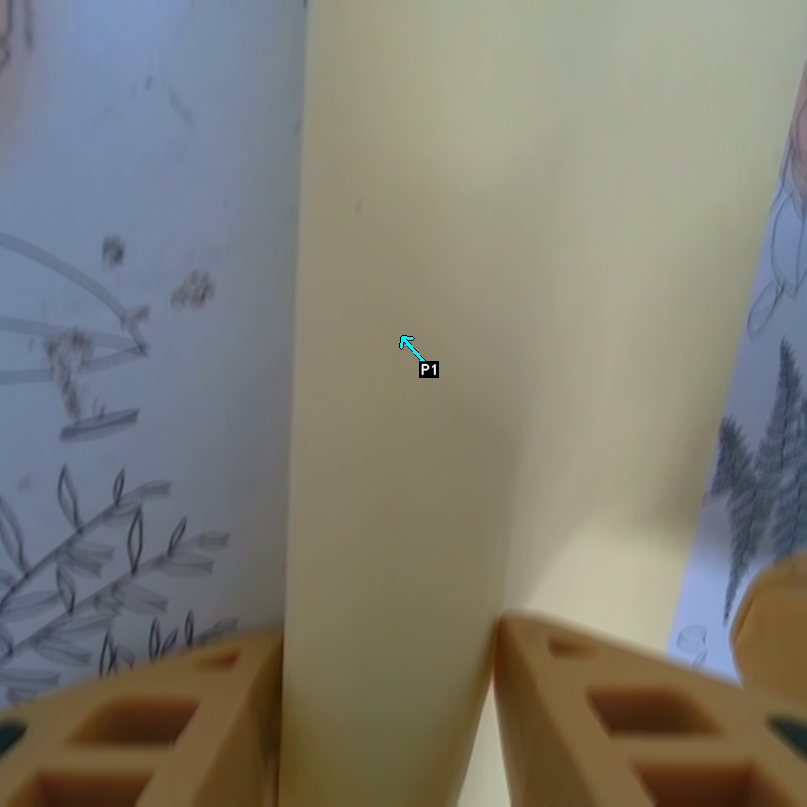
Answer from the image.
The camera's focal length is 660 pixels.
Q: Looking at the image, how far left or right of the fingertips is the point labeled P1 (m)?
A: Right: 0.001m.
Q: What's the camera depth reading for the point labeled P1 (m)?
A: About 0.078m.
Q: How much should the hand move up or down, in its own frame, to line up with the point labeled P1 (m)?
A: Up: 0.045m.
